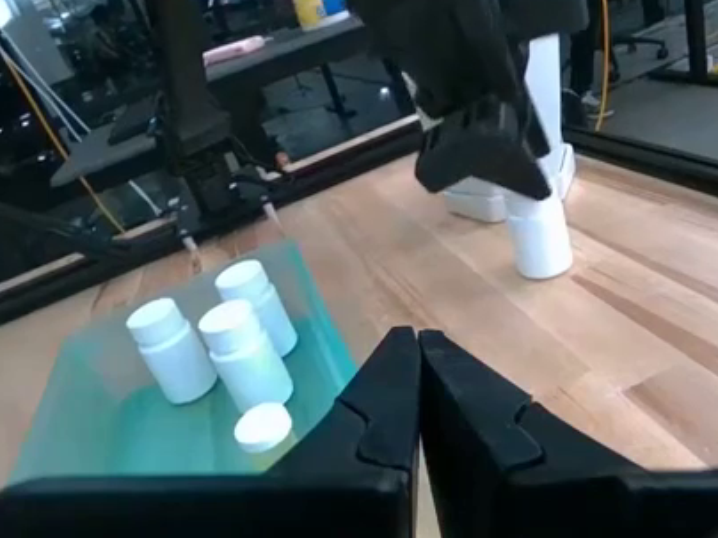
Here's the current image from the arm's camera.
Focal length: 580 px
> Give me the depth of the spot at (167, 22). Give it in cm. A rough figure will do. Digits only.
55
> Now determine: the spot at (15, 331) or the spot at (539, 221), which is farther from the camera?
spot at (15, 331)
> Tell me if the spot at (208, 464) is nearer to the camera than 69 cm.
Yes
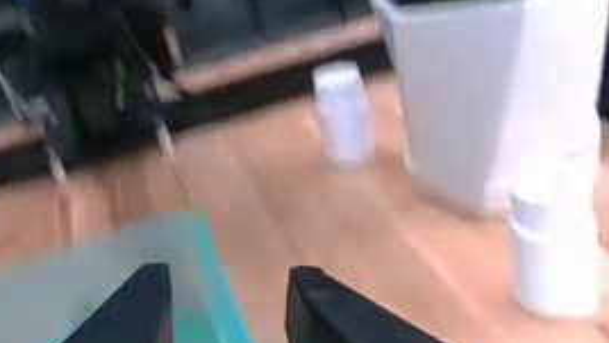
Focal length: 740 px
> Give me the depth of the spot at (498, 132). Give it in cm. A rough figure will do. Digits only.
48
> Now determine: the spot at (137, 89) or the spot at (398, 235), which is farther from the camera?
spot at (137, 89)
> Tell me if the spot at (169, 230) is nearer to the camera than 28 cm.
No
